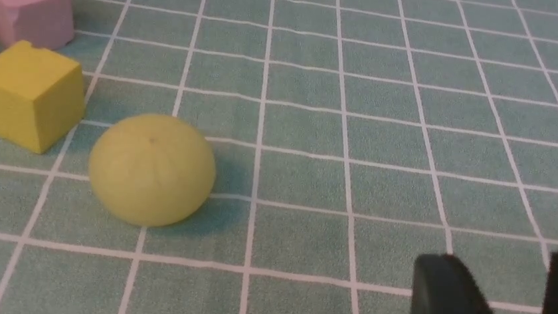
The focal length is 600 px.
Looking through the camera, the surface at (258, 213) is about 28.8 centimetres away.
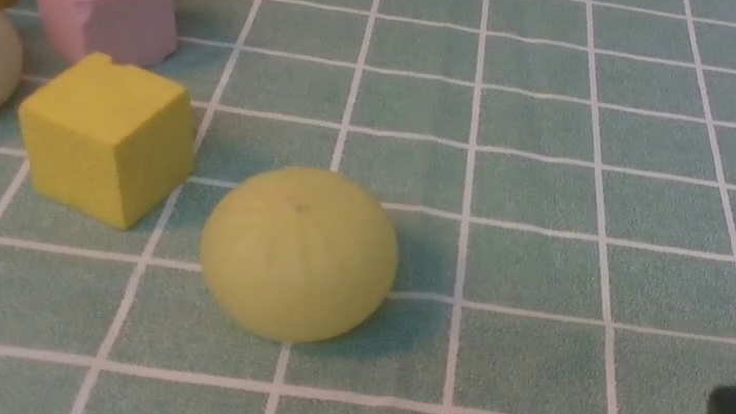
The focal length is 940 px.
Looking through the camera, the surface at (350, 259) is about 26.2 centimetres away.
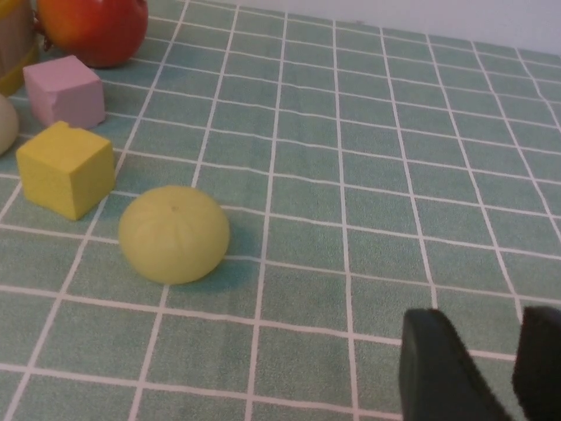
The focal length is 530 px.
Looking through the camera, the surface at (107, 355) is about 23.8 centimetres away.
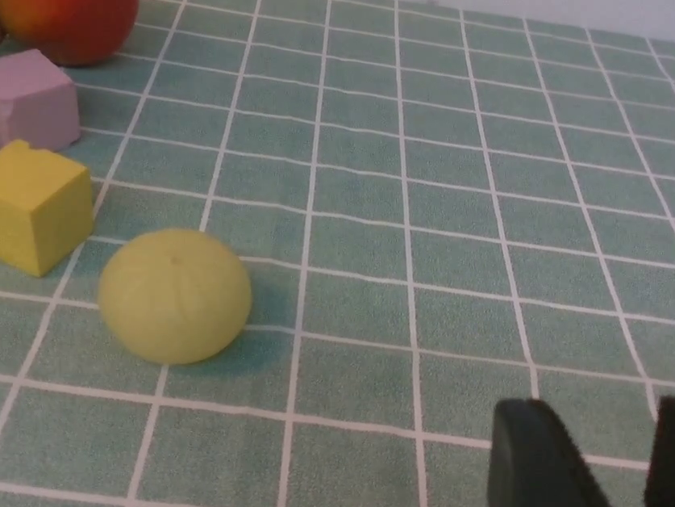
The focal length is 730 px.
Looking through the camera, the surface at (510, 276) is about 34.1 centimetres away.
